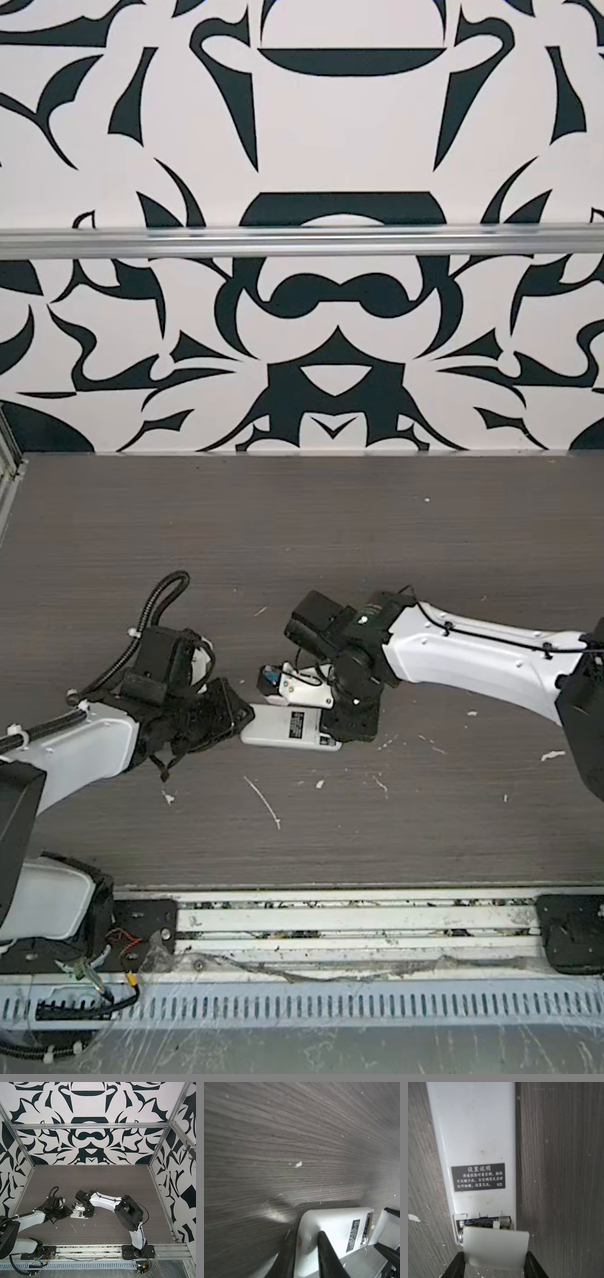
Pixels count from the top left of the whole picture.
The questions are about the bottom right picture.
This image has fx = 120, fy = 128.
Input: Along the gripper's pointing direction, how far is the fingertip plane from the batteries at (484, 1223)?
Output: 1.2 cm.
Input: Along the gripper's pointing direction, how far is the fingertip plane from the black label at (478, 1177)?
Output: 1.7 cm.
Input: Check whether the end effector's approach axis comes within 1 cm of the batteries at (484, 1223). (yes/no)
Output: no
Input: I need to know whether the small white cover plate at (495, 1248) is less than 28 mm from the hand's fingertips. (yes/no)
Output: yes
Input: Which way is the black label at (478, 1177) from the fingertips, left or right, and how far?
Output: Should be 1.1 cm left.
